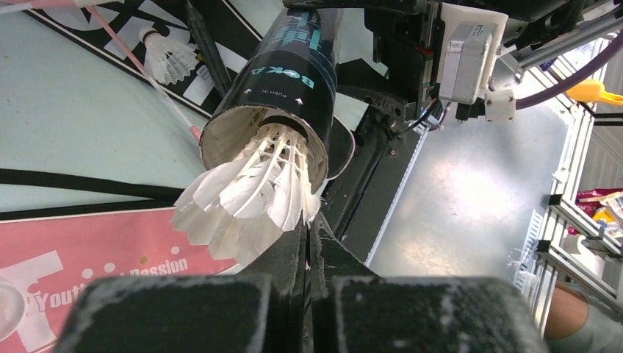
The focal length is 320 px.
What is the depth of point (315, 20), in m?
0.243
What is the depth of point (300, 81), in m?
0.168
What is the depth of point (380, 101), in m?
0.290
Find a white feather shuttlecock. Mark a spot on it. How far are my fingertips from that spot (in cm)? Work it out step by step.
Where the fingertips would meet: pixel (308, 215), depth ~ 14.9 cm
White feather shuttlecock: pixel (243, 204), depth ~ 11.7 cm
Ahead = object depth - fingertip depth = 11.7 - 14.9 = -3.2 cm
Right of the fingertips ~ -2.4 cm
Down from the fingertips ~ -0.8 cm
Straight-line distance = sqrt(ahead**2 + right**2 + down**2) = sqrt((-3.2)**2 + (-2.4)**2 + (-0.8)**2) = 4.1 cm
